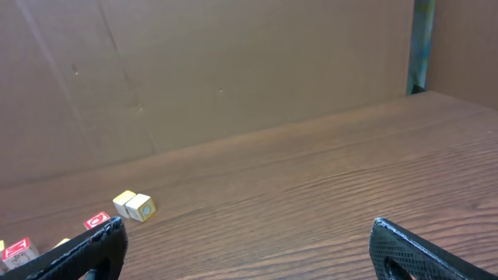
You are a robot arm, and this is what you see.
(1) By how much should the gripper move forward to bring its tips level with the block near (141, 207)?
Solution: 24.2 centimetres
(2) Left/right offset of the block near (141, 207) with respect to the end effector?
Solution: 16.8 centimetres to the left
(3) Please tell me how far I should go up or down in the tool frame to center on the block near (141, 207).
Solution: 19.1 centimetres down
